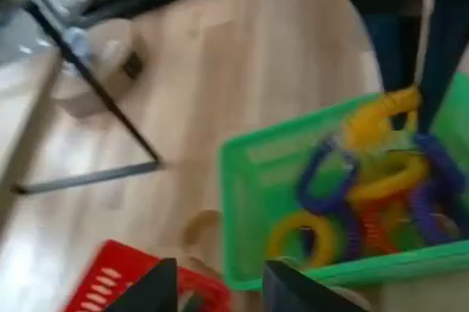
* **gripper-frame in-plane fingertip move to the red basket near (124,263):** 2 in to the left; 3 in down
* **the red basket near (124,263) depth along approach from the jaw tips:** 6 in
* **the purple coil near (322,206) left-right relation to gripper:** right
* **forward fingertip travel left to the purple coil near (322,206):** 6 in
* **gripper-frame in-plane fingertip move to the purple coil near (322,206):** 3 in to the right; 1 in down
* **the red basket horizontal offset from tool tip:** 2 in to the left
